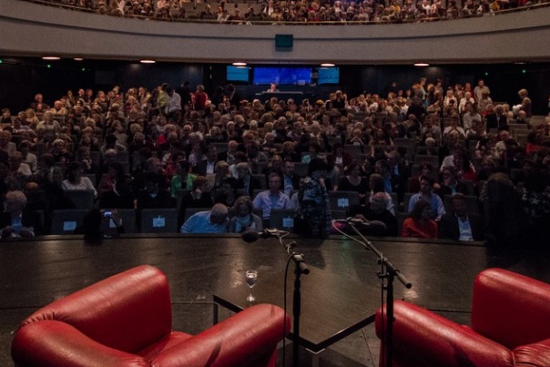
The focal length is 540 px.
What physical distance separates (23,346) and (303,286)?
173cm

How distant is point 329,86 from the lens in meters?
20.0

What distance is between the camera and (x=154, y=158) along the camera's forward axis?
6.87 meters

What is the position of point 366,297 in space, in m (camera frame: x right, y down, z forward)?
(0.51, 0.63, 3.15)

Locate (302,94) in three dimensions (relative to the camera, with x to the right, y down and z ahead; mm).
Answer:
(1016, -3293, 19709)

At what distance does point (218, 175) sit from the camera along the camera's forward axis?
6919 millimetres

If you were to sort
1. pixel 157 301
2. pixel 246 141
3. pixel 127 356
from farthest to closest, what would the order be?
pixel 246 141 → pixel 157 301 → pixel 127 356

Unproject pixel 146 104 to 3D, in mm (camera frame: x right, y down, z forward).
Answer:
(-3223, -1992, 13397)

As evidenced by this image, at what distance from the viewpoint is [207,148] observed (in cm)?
843

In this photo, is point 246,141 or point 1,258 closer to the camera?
point 1,258

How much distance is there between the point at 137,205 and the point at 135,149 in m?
1.72

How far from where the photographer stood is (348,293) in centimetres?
322

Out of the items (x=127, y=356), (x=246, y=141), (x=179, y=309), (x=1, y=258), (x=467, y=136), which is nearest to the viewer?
(x=127, y=356)

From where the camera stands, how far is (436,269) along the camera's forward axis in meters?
4.65

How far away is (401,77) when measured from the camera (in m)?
19.2

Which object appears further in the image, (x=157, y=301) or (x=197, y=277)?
(x=197, y=277)

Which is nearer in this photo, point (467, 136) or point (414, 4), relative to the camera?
point (467, 136)

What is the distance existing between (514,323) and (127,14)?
15.5 m

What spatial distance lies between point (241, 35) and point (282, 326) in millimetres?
15501

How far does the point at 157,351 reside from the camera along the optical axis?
2.60m

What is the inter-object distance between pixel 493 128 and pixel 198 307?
30.7 feet

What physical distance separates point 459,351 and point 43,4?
13949mm

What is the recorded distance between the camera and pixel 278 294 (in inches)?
124
